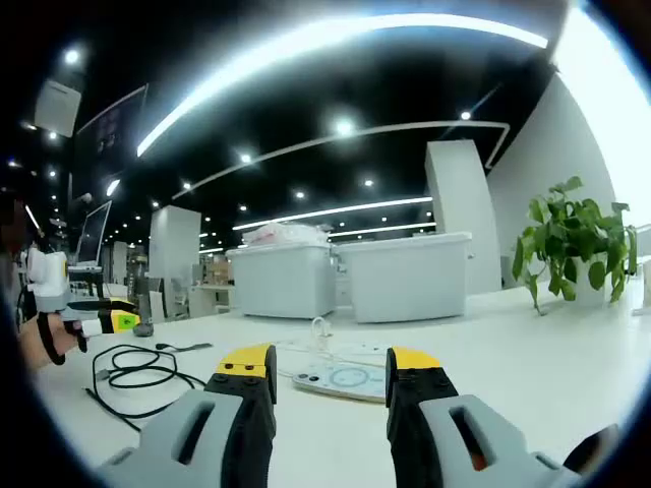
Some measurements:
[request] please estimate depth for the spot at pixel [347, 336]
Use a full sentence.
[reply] From where the picture was taken, the spot at pixel [347, 336] is about 50.8 cm away.
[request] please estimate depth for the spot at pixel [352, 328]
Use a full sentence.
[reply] From where the picture was taken, the spot at pixel [352, 328] is about 57.4 cm away.
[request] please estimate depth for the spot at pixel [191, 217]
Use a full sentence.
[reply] From where the picture was taken, the spot at pixel [191, 217] is about 436.1 cm away.
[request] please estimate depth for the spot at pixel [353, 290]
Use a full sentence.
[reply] From where the picture was taken, the spot at pixel [353, 290] is about 63.1 cm away.
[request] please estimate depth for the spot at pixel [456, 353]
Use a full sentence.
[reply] From where the picture was taken, the spot at pixel [456, 353] is about 29.7 cm away.
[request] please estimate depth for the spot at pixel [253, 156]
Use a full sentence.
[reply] From where the picture was taken, the spot at pixel [253, 156] is about 321.9 cm away.
